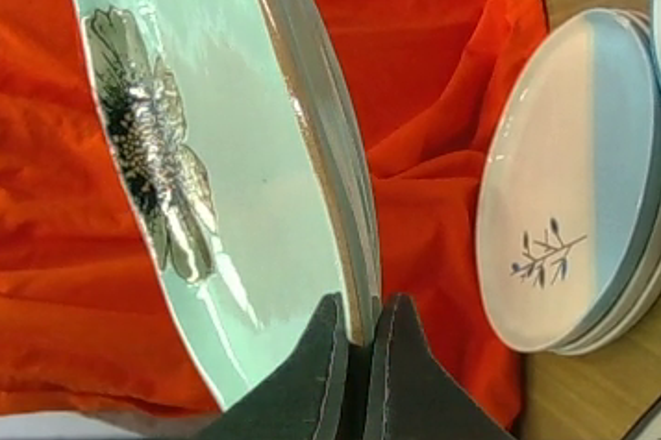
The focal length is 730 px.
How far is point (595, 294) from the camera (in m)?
0.378
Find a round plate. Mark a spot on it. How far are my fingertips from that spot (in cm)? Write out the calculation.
Where the fingertips would meet: pixel (369, 311), depth ≈ 14.9 cm
Round plate: pixel (573, 182), depth ≈ 42.3 cm
Forward = object depth - fingertip depth = 42.3 - 14.9 = 27.4 cm
Right of the fingertips ≈ 10.7 cm
Down from the fingertips ≈ -3.9 cm
Straight-line distance = √(forward² + right² + down²) = √(27.4² + 10.7² + (-3.9)²) = 29.7 cm
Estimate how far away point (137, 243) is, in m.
0.487
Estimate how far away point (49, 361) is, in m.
0.453
